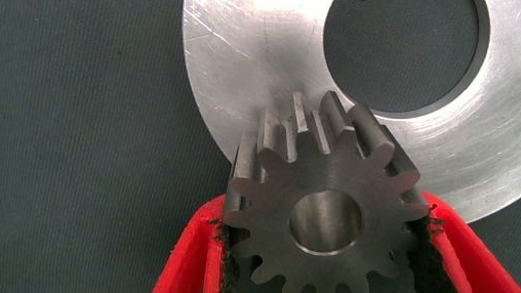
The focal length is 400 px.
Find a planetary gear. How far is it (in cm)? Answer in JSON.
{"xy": [321, 202], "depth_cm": 9.1}
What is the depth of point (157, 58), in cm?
11.4
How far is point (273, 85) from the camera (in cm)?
11.1
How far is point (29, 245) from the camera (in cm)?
13.0
